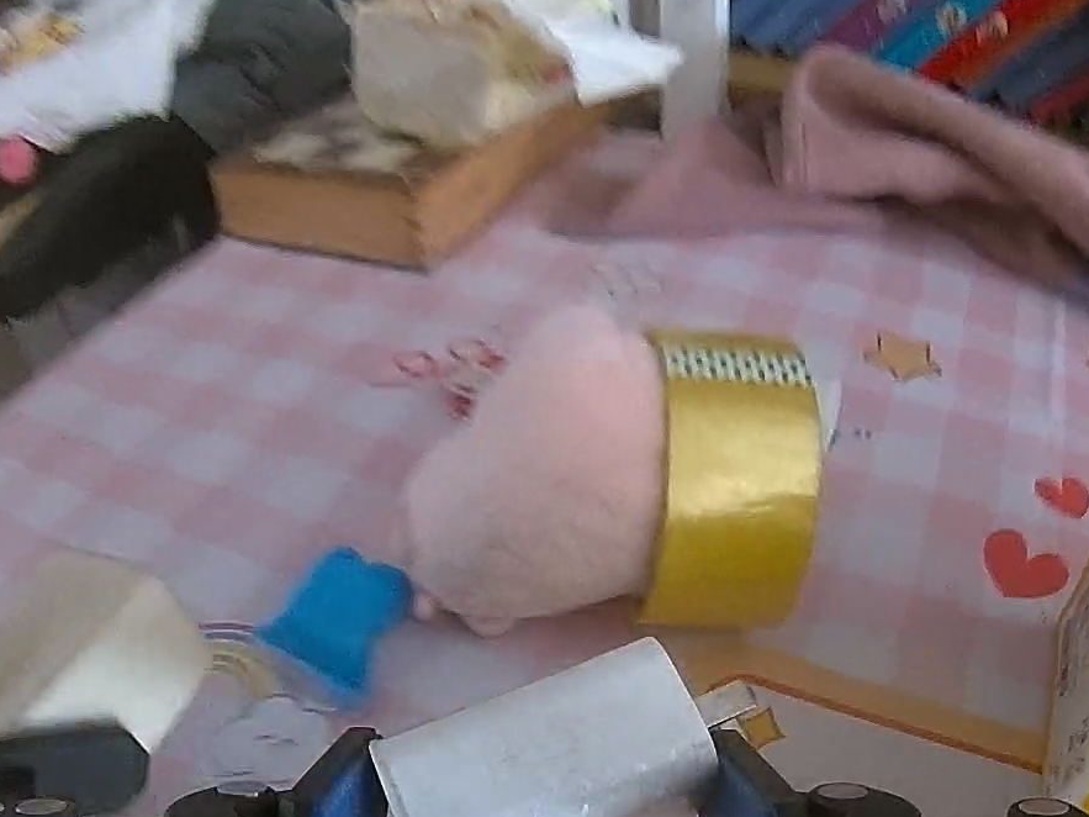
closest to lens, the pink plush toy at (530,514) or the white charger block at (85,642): white charger block
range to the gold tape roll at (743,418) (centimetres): 24.1
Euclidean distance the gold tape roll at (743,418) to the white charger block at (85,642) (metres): 0.170
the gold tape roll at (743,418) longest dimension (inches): 3.3
